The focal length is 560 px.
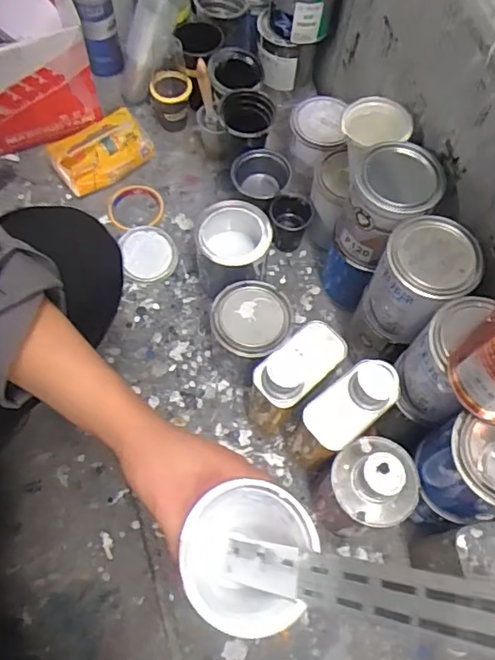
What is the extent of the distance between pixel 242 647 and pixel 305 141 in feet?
2.36

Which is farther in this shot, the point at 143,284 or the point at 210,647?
the point at 143,284

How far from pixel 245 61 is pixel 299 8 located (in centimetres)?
12.2

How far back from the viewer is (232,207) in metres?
0.83

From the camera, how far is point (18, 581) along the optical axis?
28.70 inches

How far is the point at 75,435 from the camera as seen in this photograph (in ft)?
2.66

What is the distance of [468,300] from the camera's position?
0.61m

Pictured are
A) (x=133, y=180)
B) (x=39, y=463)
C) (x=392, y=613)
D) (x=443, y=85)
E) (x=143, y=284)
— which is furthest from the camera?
(x=133, y=180)

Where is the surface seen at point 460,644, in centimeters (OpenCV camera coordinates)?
(10.0, 14.7, 26.6)

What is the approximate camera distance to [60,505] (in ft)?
2.53

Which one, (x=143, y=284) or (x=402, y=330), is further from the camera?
(x=143, y=284)

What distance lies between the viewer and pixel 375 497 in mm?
637

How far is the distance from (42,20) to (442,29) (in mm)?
731

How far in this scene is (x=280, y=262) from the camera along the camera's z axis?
3.087ft

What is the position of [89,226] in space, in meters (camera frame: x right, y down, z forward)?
(-0.174, -0.114, 0.616)

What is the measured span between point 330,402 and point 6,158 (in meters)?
0.74

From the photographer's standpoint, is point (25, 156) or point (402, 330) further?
point (25, 156)

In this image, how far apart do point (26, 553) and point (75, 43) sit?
763mm

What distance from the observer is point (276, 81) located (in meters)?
1.04

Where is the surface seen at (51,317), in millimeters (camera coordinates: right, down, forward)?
(-153, -10, 440)

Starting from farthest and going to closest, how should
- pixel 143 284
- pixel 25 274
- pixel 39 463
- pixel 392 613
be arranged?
pixel 143 284, pixel 39 463, pixel 25 274, pixel 392 613

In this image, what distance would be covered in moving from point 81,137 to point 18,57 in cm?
15.8

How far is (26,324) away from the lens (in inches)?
16.80
